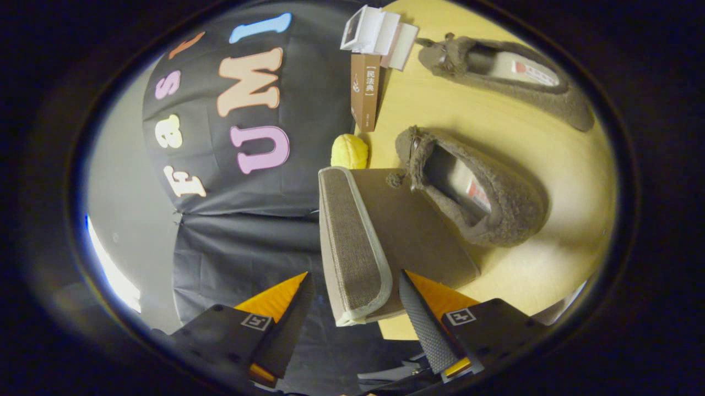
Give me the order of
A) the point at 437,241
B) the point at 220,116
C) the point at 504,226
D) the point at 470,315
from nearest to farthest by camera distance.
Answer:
the point at 470,315 < the point at 504,226 < the point at 437,241 < the point at 220,116

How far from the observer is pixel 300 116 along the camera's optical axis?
2.418 feet

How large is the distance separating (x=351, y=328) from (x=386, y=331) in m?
0.420

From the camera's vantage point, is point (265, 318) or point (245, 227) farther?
point (245, 227)

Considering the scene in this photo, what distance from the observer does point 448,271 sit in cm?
16.9

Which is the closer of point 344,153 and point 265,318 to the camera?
point 265,318

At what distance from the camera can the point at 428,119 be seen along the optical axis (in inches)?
10.29

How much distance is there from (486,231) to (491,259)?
0.120 meters

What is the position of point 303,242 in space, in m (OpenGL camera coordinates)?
(-0.341, -0.270, -1.089)

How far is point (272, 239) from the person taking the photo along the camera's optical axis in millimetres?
1055

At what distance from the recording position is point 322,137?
0.853 m

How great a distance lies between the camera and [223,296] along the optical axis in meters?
0.718

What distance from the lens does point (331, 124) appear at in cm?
80.2

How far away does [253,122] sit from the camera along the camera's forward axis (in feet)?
2.291

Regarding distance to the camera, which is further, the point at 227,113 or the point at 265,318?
the point at 227,113

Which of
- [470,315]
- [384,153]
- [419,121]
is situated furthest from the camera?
[384,153]

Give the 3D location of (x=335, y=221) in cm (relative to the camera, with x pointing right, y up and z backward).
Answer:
(-2.3, -2.0, -18.9)

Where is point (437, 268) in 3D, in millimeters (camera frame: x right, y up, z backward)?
(87, -79, -172)

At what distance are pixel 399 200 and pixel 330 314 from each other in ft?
2.897

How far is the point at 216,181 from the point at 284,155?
538 millimetres

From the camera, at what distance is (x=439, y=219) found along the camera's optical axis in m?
0.232

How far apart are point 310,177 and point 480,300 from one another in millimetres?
1030

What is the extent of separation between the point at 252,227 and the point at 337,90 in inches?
42.33
